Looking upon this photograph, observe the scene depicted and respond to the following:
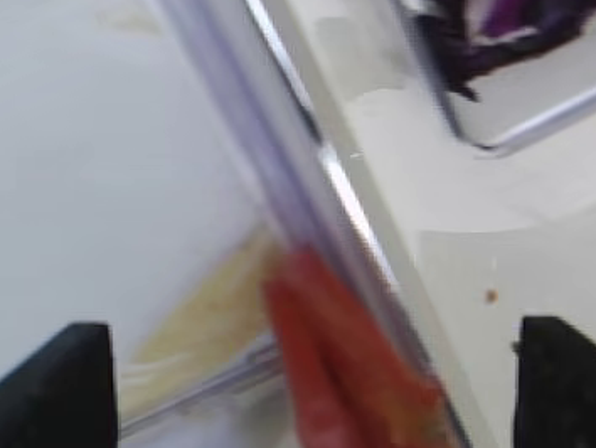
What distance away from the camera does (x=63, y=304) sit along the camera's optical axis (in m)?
0.234

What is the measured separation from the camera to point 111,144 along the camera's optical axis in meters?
0.220

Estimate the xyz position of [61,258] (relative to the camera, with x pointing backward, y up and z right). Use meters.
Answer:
(-0.229, -0.009, -0.065)

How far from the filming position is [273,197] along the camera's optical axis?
9.00 inches

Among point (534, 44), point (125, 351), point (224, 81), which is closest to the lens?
point (534, 44)

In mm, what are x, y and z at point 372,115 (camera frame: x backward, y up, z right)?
(-222, 29, 20)

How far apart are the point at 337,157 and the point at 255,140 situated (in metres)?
0.023

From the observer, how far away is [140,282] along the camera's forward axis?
23.4cm

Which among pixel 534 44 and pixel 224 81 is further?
pixel 224 81

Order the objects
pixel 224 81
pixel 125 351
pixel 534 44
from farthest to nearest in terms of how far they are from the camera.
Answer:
pixel 125 351, pixel 224 81, pixel 534 44

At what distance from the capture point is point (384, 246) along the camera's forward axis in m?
0.234

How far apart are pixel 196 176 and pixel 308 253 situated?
42 mm

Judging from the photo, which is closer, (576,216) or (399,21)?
(399,21)

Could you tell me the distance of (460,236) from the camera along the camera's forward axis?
0.773 feet

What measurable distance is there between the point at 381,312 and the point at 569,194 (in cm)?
6.3

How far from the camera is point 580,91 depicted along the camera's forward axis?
22.4cm

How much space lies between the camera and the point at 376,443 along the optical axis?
20.7 cm

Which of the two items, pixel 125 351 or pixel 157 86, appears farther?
pixel 125 351

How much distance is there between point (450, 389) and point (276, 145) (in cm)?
9.2

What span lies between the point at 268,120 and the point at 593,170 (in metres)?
0.093

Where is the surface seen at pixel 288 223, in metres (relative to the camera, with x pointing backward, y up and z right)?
(-0.232, 0.000, -0.003)

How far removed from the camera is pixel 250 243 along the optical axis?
23.3 centimetres

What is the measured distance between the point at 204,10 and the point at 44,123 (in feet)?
0.168
